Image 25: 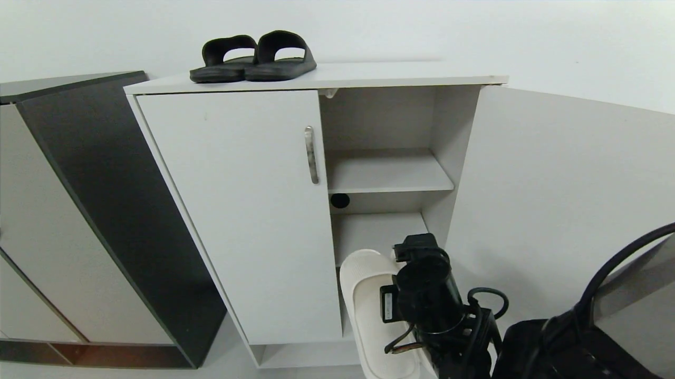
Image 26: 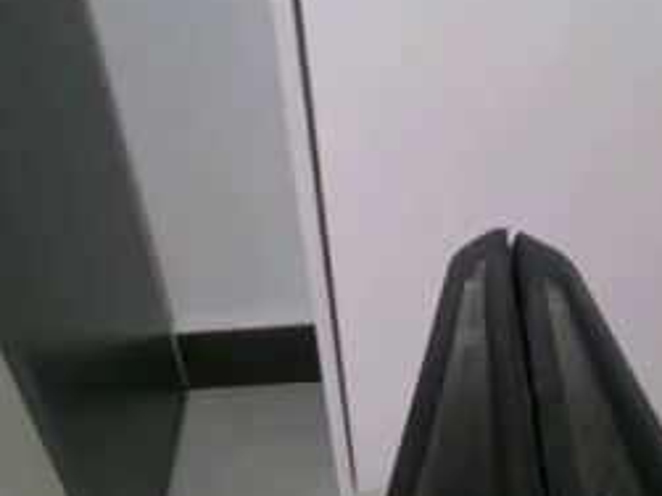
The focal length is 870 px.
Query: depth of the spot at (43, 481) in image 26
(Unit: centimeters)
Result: 58.3 cm.
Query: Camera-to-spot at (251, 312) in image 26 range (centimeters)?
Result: 85.0 cm.
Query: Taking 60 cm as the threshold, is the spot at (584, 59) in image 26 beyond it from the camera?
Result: Nope.
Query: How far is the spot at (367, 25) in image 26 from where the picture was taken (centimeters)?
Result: 40.2 cm.
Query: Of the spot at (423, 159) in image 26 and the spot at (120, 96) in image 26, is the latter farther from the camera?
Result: Yep.
